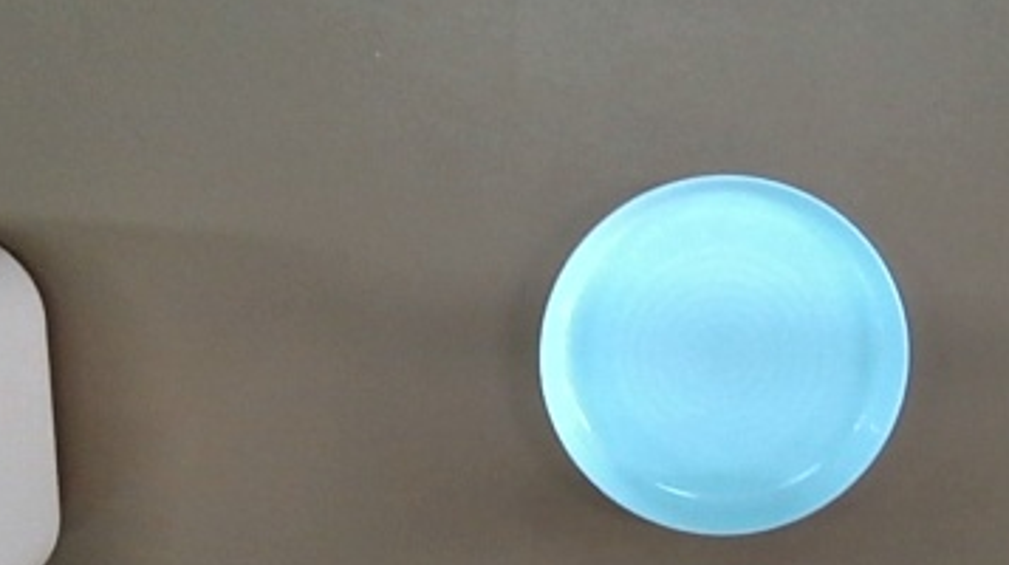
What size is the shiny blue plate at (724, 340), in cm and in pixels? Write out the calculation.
True size ≈ 18.4 cm
Opposite edges: (541, 354), (908, 354)
Apparent size = 908 − 541 = 367 px
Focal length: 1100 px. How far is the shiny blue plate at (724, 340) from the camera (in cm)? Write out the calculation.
Distance = focal length × true size / apparent size = 1100 × 18.4 / 367 = 55.1 cm
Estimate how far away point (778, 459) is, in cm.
57.7
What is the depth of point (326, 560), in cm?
60.3
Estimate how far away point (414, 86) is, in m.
0.539
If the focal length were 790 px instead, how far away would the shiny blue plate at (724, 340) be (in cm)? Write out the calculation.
Distance = focal length × true size / apparent size = 790 × 18.4 / 367 = 39.6 cm
